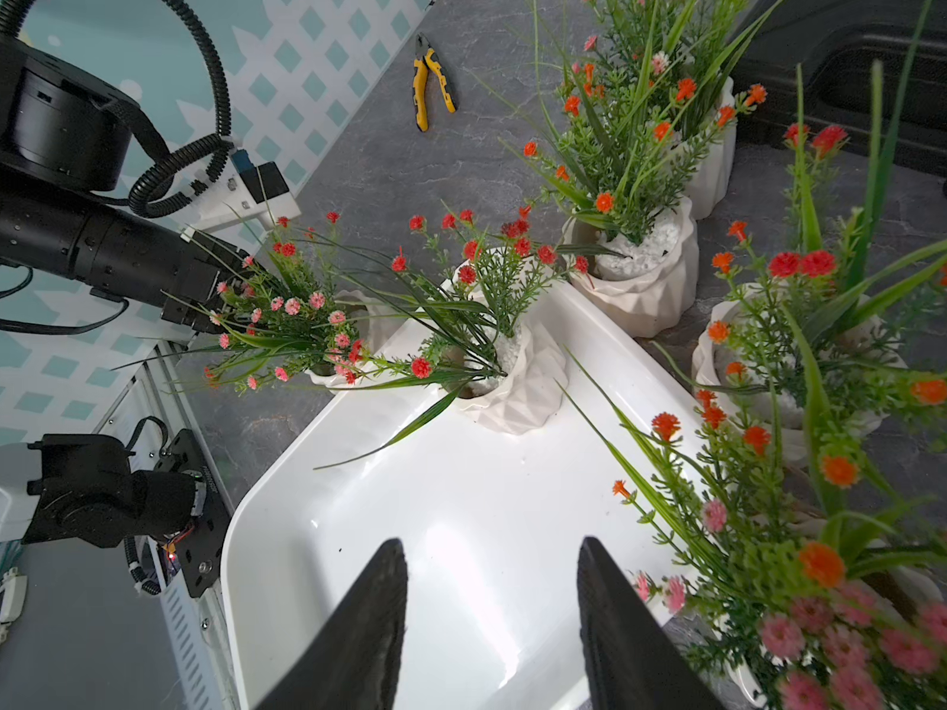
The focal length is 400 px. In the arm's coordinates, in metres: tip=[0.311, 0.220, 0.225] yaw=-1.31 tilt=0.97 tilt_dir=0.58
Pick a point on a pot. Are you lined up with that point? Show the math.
Pot: at (642, 302)
Going straight down, the gripper lands at: (623, 555)
Gap right in the image ≈ 0.039 m
Gap up in the image ≈ 0.143 m
Image right, in the arm's axes = (cos(yaw), sin(yaw)) = (cos(-1.31), sin(-1.31)) = (0.258, -0.966)
Image up, in the arm's axes = (-sin(yaw), cos(yaw)) = (0.966, 0.258)
Move = gap right · image right + gap up · image up = 0.039 · (0.258, -0.966) + 0.143 · (0.966, 0.258) = (0.148, -0.001) m
Goal = tip + move = (0.311, 0.220) + (0.148, -0.001) = (0.459, 0.219) m
Distance to move = √(0.148² + (-0.001)²) = 0.148 m
Lined up (within 0.02 m)? 0.148 ≥ 0.02, so no
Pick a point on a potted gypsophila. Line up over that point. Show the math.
Potted gypsophila: at (583, 156)
Going straight down, the gripper lands at: (623, 555)
Gap right in the image ≈ 0.022 m, ignoring height (the point only appears left of the landing spot because of the viewpoint)
Gap up in the image ≈ 0.189 m
Image right, in the arm's axes = (cos(yaw), sin(yaw)) = (cos(-1.31), sin(-1.31)) = (0.258, -0.966)
Image up, in the arm's axes = (-sin(yaw), cos(yaw)) = (0.966, 0.258)
Move = gap right · image right + gap up · image up = 0.022 · (0.258, -0.966) + 0.189 · (0.966, 0.258) = (0.188, 0.028) m
Goal = tip + move = (0.311, 0.220) + (0.188, 0.028) = (0.499, 0.248) m
Distance to move = √(0.188² + 0.028²) = 0.190 m
Lined up before the move (within 0.02 m)? 0.190 ≥ 0.02, so no
